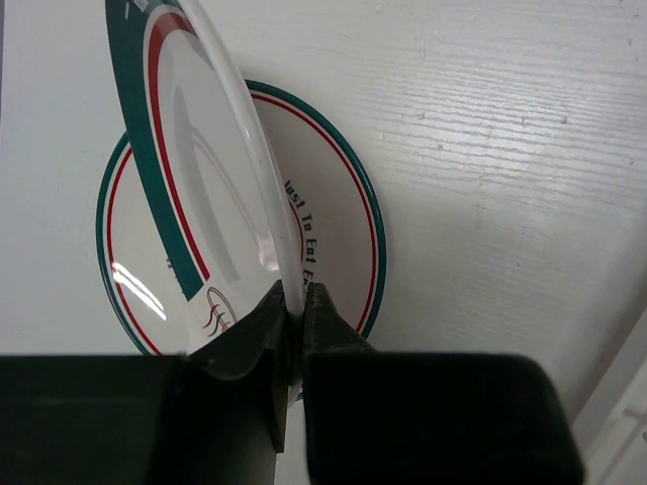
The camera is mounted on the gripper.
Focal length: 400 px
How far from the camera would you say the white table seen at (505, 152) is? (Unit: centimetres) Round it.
Around 20 cm
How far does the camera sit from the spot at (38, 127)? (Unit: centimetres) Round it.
Around 30 cm
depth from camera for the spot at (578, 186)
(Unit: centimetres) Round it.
Around 19 cm
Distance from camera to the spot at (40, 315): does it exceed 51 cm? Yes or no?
No
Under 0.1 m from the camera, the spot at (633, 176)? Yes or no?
No
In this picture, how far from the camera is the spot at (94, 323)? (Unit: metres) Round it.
Around 0.31 m
